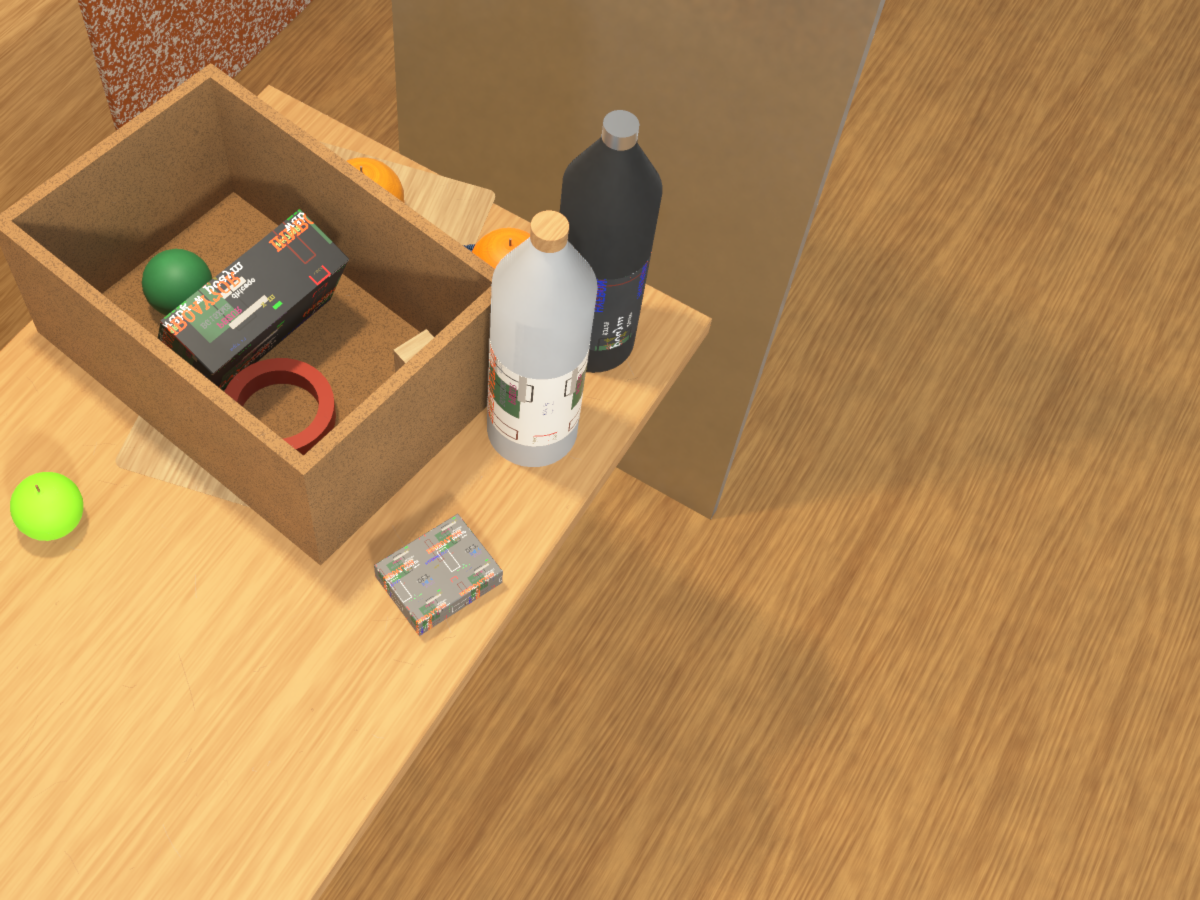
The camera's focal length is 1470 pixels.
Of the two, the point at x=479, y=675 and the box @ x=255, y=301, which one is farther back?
The point at x=479, y=675

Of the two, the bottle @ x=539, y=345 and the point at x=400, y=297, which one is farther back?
The point at x=400, y=297

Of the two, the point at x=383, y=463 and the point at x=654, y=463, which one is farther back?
The point at x=654, y=463

